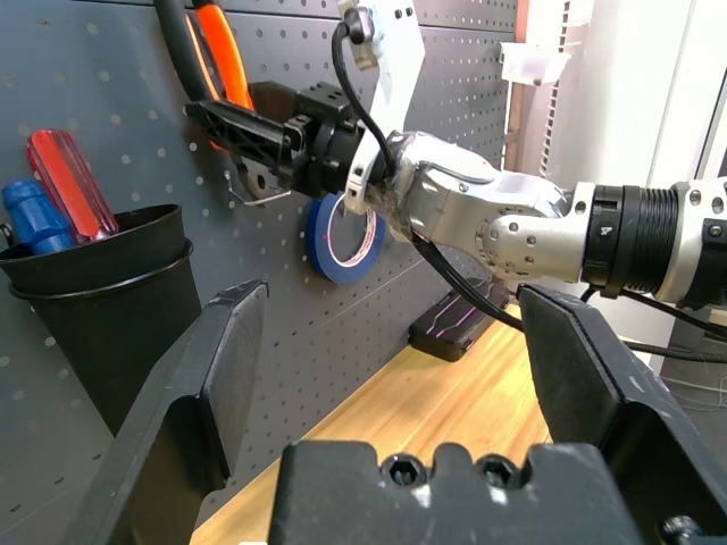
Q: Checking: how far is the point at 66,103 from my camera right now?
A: 25.2 centimetres
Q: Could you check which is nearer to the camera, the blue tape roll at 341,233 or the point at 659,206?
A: the point at 659,206
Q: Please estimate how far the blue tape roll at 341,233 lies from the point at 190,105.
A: 21.5 centimetres
